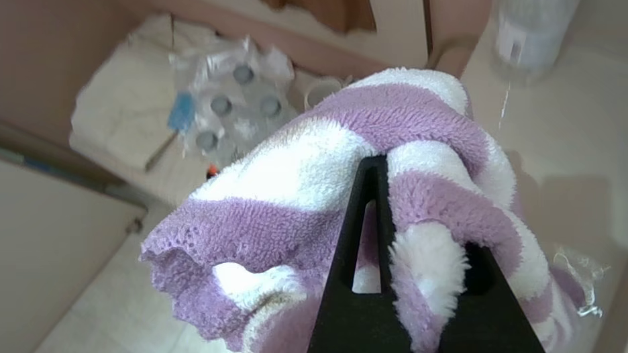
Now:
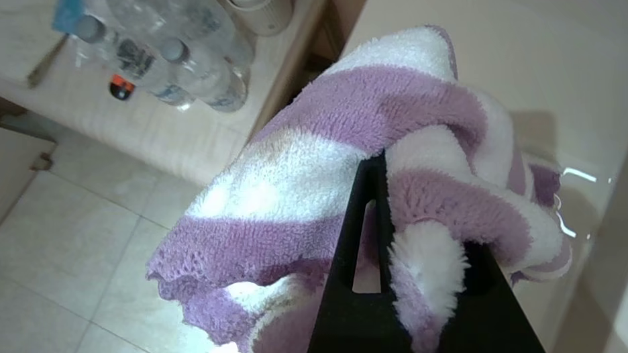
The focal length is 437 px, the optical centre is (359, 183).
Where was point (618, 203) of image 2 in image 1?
[612, 319]
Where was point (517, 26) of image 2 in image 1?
[536, 174]
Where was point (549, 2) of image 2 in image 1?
[561, 157]
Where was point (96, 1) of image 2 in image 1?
[210, 115]
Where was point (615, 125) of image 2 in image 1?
[612, 255]
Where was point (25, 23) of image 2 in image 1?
[148, 122]
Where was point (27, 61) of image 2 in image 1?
[146, 152]
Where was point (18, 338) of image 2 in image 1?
out of view
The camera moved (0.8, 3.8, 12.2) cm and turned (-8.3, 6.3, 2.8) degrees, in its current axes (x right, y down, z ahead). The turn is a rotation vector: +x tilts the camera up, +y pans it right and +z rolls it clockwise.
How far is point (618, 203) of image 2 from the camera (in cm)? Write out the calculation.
In image 1: (612, 319)
Lens distortion: small
Without the rotation = (612, 319) rotated by (8.3, -6.3, -2.8) degrees = (549, 237)
Parallax in x = 549 - 618 = -69 px
Pixels from centre = 549 - 359 = 190 px
Depth = (focal length * move right - pixels from centre * move ahead) / parallax = (437 * 0.8 - 190 * 12.2) / (-69) = (349.6 - 2318) / (-69) = -1968.4 / (-69) = 28.5 cm
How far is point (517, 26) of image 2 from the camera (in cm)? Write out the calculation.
In image 1: (536, 174)
Lens distortion: small
Without the rotation = (536, 174) rotated by (8.3, -6.3, -2.8) degrees = (482, 104)
Parallax in y = 104 - 26 = 78 px
Pixels from centre = 104 - 183 = -79 px
Depth = (focal length * move down - pixels from centre * move ahead) / parallax = (437 * 3.8 - (-79) * 12.2) / 78 = (1660.6 - (-963.8)) / 78 = 2624.4 / 78 = 33.6 cm
